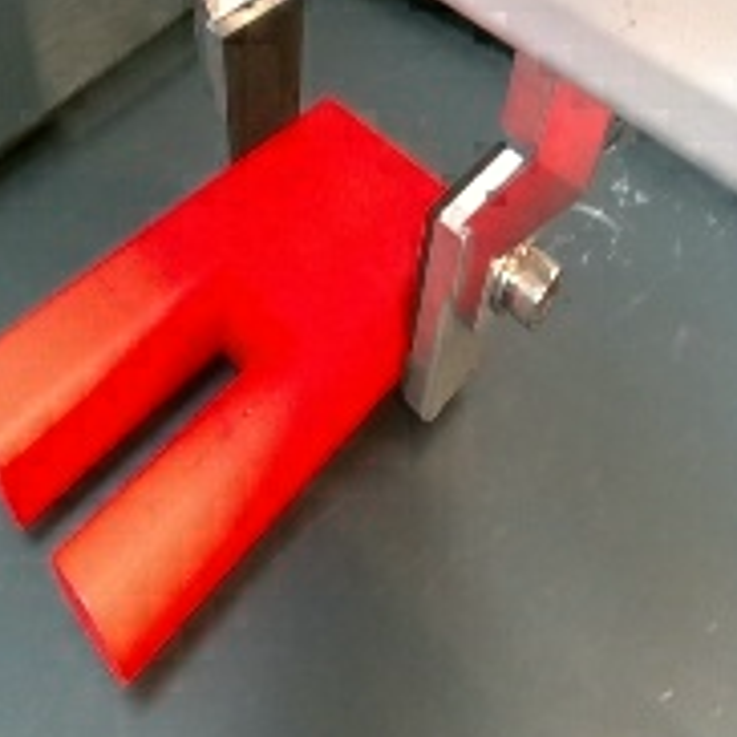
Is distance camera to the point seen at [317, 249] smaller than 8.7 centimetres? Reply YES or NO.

NO

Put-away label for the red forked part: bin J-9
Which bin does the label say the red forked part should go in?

Bin J-9

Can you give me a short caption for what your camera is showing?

A bright forked piece lies beside metal gripper parts on a dark grey surface.

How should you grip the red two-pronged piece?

By its wide, solid end, with gentle pressure.

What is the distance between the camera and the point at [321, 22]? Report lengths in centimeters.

22.5

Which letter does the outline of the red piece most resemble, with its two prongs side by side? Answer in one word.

U

